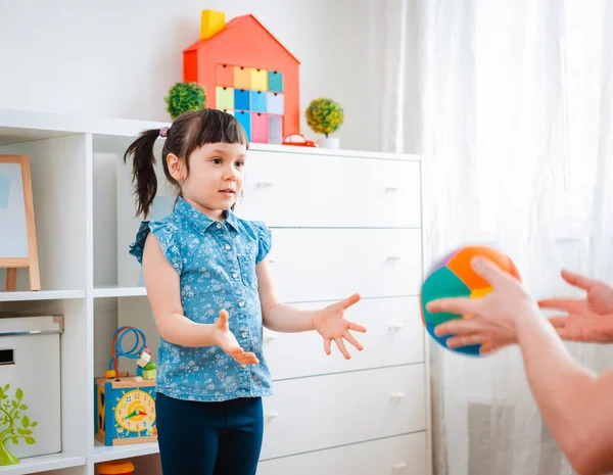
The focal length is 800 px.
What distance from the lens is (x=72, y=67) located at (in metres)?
2.51

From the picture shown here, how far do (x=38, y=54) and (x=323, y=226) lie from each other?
102 cm

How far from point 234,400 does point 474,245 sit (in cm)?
61

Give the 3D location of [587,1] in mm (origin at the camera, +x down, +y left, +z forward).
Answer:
(-692, -825, 2352)

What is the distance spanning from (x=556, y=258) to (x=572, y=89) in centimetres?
51

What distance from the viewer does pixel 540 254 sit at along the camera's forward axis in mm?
2469

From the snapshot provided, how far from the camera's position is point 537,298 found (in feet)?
8.15

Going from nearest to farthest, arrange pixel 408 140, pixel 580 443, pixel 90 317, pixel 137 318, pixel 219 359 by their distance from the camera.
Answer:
1. pixel 580 443
2. pixel 219 359
3. pixel 90 317
4. pixel 137 318
5. pixel 408 140

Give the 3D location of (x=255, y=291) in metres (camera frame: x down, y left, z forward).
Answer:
(0.12, 0.11, 1.73)

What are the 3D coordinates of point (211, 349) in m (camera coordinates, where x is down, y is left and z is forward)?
(0.23, 0.19, 1.64)

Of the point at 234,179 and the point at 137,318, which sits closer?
the point at 234,179

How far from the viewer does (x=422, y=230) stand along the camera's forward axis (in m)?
2.75

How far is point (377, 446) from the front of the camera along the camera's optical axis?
102 inches

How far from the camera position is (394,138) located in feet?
9.73

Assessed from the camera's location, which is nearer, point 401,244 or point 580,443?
point 580,443

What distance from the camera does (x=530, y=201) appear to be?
250 cm

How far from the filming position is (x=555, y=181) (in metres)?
2.42

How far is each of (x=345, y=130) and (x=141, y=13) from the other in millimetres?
935

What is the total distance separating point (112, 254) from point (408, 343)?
3.33 feet

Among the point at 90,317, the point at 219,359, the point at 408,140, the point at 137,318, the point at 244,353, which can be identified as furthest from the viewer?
the point at 408,140

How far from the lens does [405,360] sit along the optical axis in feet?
8.81

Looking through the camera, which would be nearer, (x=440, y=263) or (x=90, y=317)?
(x=440, y=263)

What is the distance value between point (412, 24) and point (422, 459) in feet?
5.14
